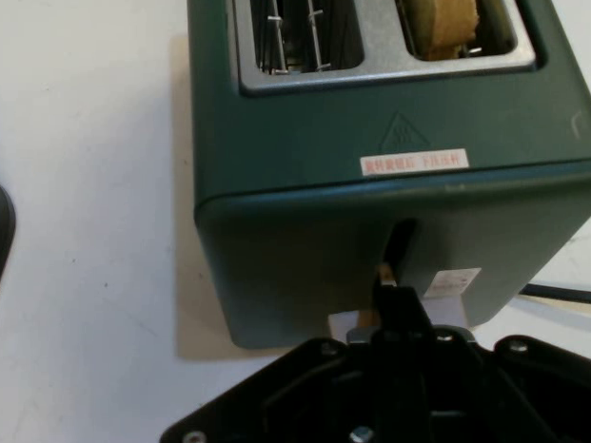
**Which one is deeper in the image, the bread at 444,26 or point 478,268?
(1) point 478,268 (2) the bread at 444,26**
1

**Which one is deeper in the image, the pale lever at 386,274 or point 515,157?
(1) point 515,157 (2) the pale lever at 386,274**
2

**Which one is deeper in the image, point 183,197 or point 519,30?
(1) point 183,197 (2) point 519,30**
1

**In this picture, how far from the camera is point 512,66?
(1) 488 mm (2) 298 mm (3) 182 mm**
3

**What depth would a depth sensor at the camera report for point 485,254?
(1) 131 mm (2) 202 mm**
2

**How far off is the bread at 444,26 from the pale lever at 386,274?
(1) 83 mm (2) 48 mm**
1

